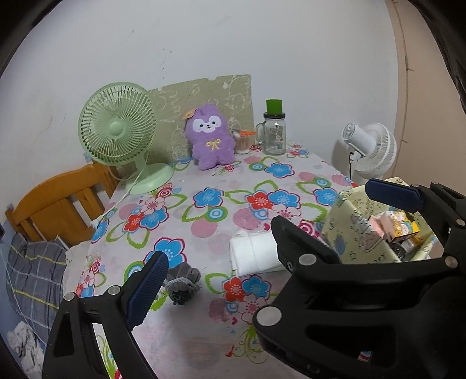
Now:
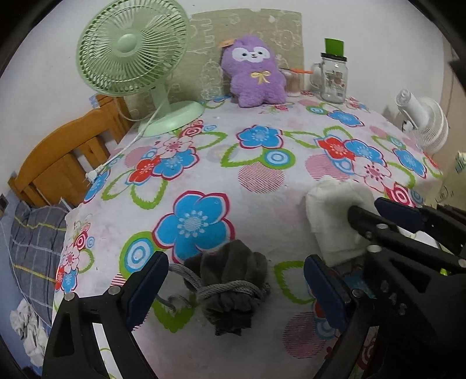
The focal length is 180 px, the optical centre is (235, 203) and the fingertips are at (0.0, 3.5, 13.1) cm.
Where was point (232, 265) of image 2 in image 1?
[180, 272]
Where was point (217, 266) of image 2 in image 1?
[174, 273]
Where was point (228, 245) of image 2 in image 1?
[180, 264]
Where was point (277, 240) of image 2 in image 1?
[209, 263]
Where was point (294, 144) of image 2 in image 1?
[229, 202]
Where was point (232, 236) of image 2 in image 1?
[185, 261]
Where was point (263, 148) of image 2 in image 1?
[208, 207]
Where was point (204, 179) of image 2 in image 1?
[171, 230]
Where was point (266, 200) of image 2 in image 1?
[204, 241]
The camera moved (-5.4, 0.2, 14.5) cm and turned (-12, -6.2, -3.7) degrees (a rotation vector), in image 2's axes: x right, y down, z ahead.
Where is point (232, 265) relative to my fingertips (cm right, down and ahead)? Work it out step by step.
In image 1: (180, 272)
Lens distortion: too large to triangulate
Depth: about 11.2 cm
Right of the camera = (x - centre x) * depth / focal length = (232 - 235) * 11.2 / 180 = -0.2 cm
Down from the camera = (y - centre y) * depth / focal length = (265 - 203) * 11.2 / 180 = 3.9 cm
Offset = (right, down, depth) - fingertips = (-0.2, 3.9, 11.2) - (0.0, 3.5, 13.1) = (-0.2, 0.4, -1.9) cm
Would the fingertips close on that exact spot? yes
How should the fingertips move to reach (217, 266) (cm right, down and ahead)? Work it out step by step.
In image 1: (174, 273)
Lens distortion: too large to triangulate
Depth: about 11.2 cm
Right of the camera = (x - centre x) * depth / focal length = (217 - 235) * 11.2 / 180 = -1.1 cm
Down from the camera = (y - centre y) * depth / focal length = (266 - 203) * 11.2 / 180 = 3.9 cm
Offset = (right, down, depth) - fingertips = (-1.1, 3.9, 11.2) - (0.0, 3.5, 13.1) = (-1.1, 0.4, -1.9) cm
Would the fingertips close on that exact spot? yes
